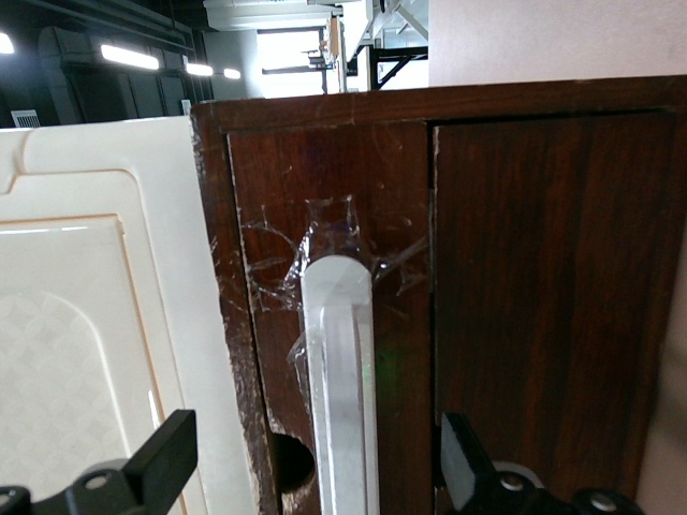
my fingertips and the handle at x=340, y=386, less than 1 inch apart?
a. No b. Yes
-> b. Yes
